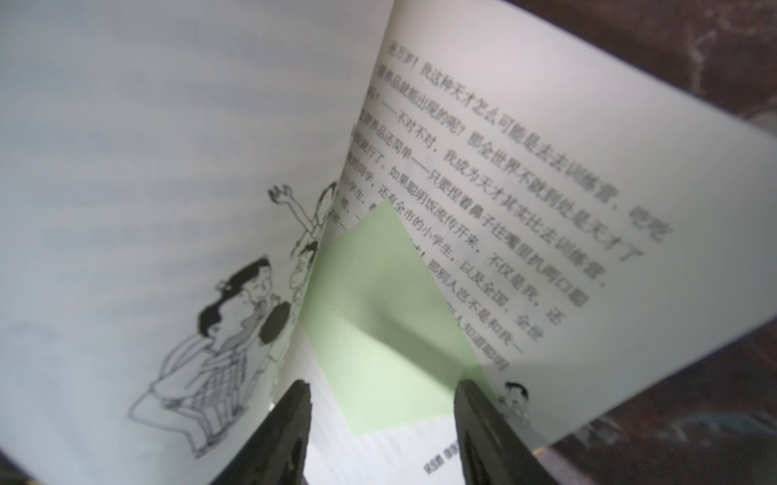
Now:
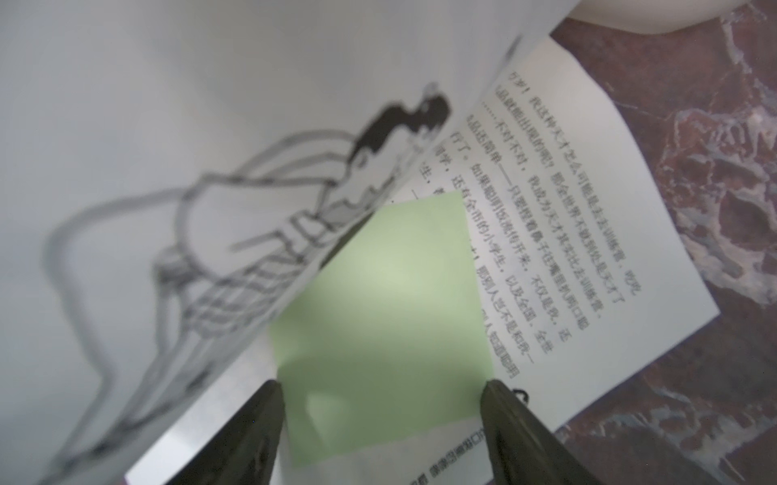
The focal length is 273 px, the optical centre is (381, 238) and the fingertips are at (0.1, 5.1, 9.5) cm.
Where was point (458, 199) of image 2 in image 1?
[389, 207]
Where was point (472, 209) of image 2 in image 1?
[403, 211]
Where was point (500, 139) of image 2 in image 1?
[405, 131]
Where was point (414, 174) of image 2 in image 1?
[351, 199]
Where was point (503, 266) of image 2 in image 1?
[451, 254]
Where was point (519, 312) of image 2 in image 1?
[487, 298]
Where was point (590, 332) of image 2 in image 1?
[594, 305]
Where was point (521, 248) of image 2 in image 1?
[464, 230]
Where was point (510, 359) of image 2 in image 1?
[493, 350]
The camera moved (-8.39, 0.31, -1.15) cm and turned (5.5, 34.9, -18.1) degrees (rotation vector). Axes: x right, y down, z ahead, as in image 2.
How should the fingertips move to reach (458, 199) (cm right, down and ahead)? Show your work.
Match in image 1: (389, 207)
Lens distortion: small
Without the rotation = (389, 207) rotated by (-5.5, -34.9, 18.1) degrees = (214, 205)
Parallax in x = 214 − 458 = -244 px
Pixels from centre = 214 − 381 = -167 px
Depth = (focal length × move right − pixels from centre × move ahead) / parallax = (273 × (-8.39) − (-167) × (-1.15)) / (-244) = (-2290.47 − 192.05) / (-244) = -2482.52 / (-244) = 10.2 cm
Right of the camera ≈ 2.9 cm
Down from the camera ≈ -1.3 cm
From the fingertips = (right, down, depth) − fingertips = (2.9, -1.3, 10.2) − (0.1, 5.1, 9.5) = (2.8, -6.4, 0.7) cm
Between the fingers? no
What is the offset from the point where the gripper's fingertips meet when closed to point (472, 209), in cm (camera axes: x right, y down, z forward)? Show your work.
Match in image 1: (403, 211)
Lens distortion: small
Without the rotation = (403, 211) rotated by (-5.5, -34.9, 18.1) degrees = (230, 216)
Parallax in x = 230 − 472 = -242 px
Pixels from centre = 230 − 381 = -151 px
Depth = (focal length × move right − pixels from centre × move ahead) / parallax = (273 × (-8.39) − (-151) × (-1.15)) / (-242) = (-2290.47 − 173.65) / (-242) = -2464.12 / (-242) = 10.2 cm
Right of the camera = (x − centre x) × depth / focal length = (472 − 381) × 10.2 / 273 = 3.4 cm
Down from the camera = (y − centre y) × depth / focal length = (209 − 238) × 10.2 / 273 = -1.1 cm
From the fingertips = (right, down, depth) − fingertips = (3.4, -1.1, 10.2) − (0.1, 5.1, 9.5) = (3.3, -6.2, 0.7) cm
Between the fingers? no
